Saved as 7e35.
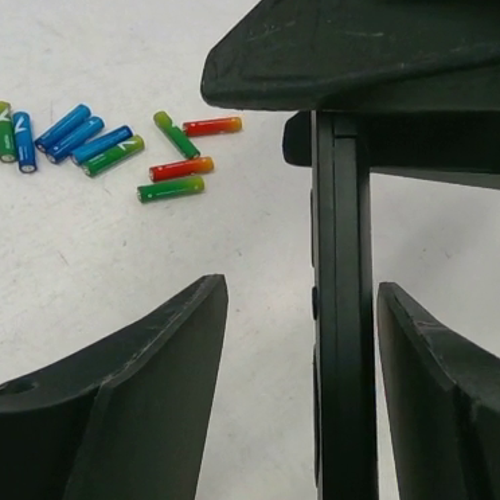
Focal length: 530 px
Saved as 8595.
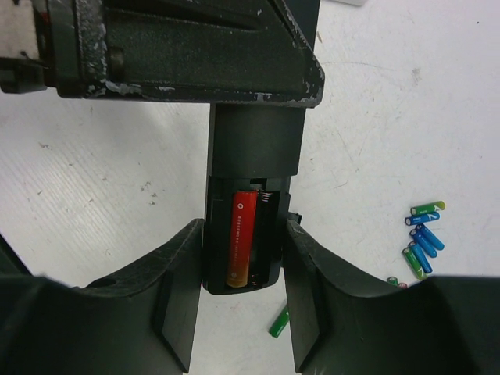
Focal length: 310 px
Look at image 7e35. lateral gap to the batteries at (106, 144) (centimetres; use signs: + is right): -13.6
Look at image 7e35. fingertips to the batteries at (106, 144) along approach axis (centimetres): 18.0
